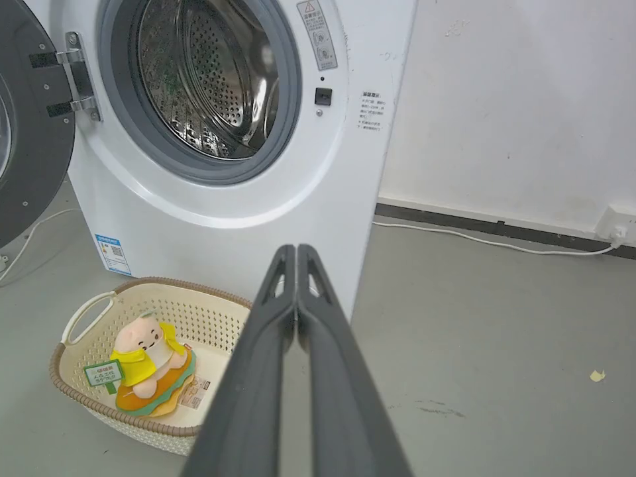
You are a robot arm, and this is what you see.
Estimate depth: the spot at pixel (x=541, y=375). Measure in mm. Just the number.
=> 673
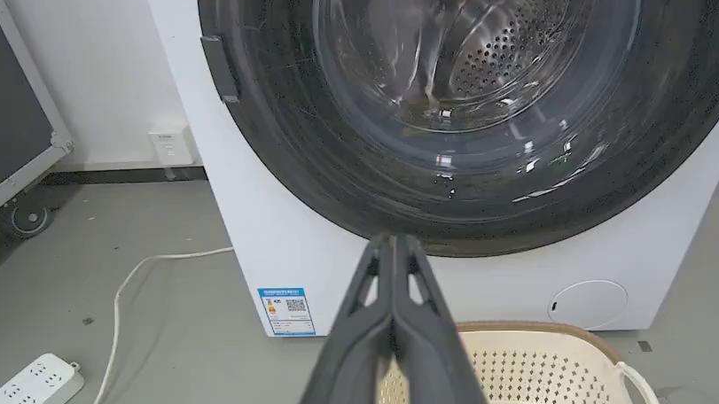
Estimate depth: the spot at pixel (x=330, y=26). Measure in mm. Just the number.
=> 441
